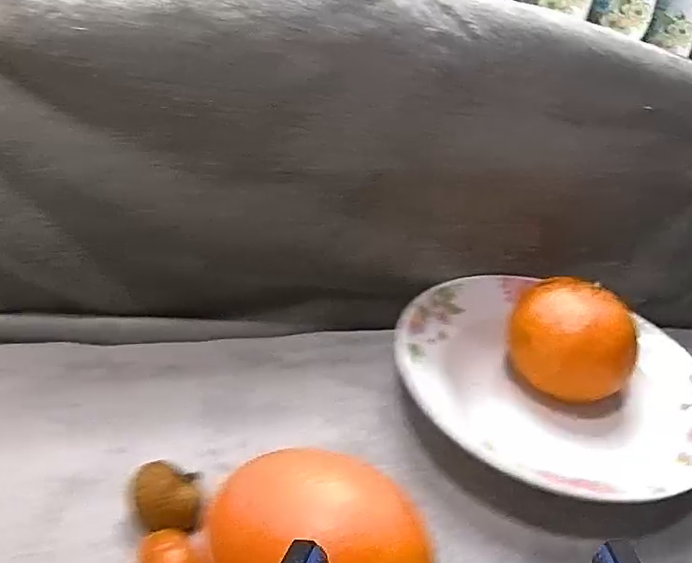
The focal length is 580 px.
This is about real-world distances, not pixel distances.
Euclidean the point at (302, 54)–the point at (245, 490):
18 centimeters.
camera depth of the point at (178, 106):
25 centimeters.
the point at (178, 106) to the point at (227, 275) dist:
10 centimeters.
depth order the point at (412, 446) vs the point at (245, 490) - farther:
The point at (412, 446).
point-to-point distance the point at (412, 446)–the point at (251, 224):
13 centimeters.
